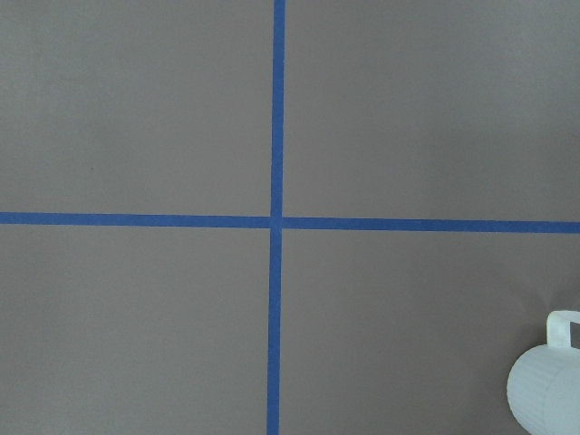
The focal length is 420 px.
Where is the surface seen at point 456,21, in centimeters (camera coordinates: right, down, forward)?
(14.5, -17.4, 36.9)

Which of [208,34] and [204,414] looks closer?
[204,414]

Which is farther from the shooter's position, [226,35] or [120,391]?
[226,35]

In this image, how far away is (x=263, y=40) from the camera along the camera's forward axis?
36.7cm

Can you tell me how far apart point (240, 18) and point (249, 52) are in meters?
0.032

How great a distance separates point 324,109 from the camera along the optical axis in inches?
14.26

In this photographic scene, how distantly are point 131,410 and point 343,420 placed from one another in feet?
0.562

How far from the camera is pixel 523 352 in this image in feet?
1.134

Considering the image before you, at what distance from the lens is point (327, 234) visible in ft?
1.160

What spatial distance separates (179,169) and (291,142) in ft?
0.320

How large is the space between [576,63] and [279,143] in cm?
26.9

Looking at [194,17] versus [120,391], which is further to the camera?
[194,17]

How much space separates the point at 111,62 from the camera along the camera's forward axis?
0.365 m

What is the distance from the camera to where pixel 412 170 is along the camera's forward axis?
1.175ft

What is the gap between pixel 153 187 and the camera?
356mm

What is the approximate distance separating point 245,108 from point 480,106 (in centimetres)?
20.3

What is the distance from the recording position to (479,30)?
1.209 ft

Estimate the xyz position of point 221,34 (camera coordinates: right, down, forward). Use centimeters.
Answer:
(-6.0, -16.1, 36.7)

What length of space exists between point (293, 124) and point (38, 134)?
0.715 ft

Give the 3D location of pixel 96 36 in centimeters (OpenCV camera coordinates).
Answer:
(-16.9, -16.0, 36.7)

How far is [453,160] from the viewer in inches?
14.13
